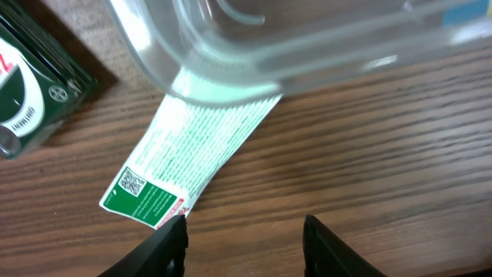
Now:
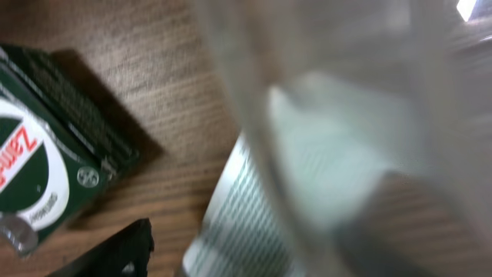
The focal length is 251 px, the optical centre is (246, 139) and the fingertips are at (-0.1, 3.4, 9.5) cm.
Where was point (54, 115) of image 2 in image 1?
[24, 44]
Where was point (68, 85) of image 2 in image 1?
[31, 20]
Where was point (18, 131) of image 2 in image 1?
out of view
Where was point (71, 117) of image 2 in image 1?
[38, 45]
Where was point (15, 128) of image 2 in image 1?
out of view
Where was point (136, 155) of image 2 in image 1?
[95, 82]
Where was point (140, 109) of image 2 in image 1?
[96, 45]
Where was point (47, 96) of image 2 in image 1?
[15, 27]
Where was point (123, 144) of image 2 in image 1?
[84, 71]
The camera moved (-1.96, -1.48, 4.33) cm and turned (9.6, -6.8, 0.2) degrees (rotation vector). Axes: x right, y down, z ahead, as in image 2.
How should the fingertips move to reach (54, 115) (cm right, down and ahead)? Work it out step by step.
Match in image 1: (24, 44)
Lens distortion: small
With the camera's turn undone = (24, 44) rotated by (-9.6, 6.8, -0.2) degrees = (80, 96)
Parallax in x = 80 - 54 = 26 px
Pixels from centre = 80 - 246 = -166 px
Depth = (focal length · move right - pixels from centre · move ahead) / parallax = (251 · (-1.96) - (-166) · 4.33) / 26 = (-491.96 - (-718.78)) / 26 = 226.82 / 26 = 8.7 cm
Right of the camera = (x - centre x) · depth / focal length = (54 - 246) · 8.7 / 251 = -6.7 cm
Down from the camera = (y - centre y) · depth / focal length = (115 - 139) · 8.7 / 251 = -0.8 cm
From the fingertips = (right, down, depth) - fingertips = (-6.7, -0.8, 8.7) - (-0.1, 3.4, 9.5) = (-6.6, -4.2, -0.8) cm
If I closed now, would that point be between the fingertips? no
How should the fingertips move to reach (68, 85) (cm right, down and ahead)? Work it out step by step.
Match in image 1: (31, 20)
Lens distortion: small
With the camera's turn undone = (31, 20) rotated by (-9.6, 6.8, -0.2) degrees = (88, 76)
Parallax in x = 88 - 68 = 20 px
Pixels from centre = 88 - 246 = -158 px
Depth = (focal length · move right - pixels from centre · move ahead) / parallax = (251 · (-1.96) - (-158) · 4.33) / 20 = (-491.96 - (-684.14)) / 20 = 192.18 / 20 = 9.6 cm
Right of the camera = (x - centre x) · depth / focal length = (68 - 246) · 9.6 / 251 = -6.8 cm
Down from the camera = (y - centre y) · depth / focal length = (85 - 139) · 9.6 / 251 = -2.1 cm
From the fingertips = (right, down, depth) - fingertips = (-6.8, -2.1, 9.6) - (-0.1, 3.4, 9.5) = (-6.7, -5.5, 0.1) cm
If I closed now, would that point be between the fingertips? no
